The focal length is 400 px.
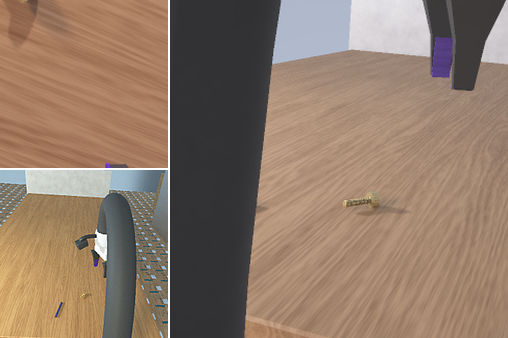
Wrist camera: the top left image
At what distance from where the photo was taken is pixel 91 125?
0.854ft

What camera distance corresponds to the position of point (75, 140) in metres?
0.263

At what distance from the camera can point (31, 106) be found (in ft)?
0.825

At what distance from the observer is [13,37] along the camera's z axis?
236 millimetres

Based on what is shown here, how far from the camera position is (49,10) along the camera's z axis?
0.233m
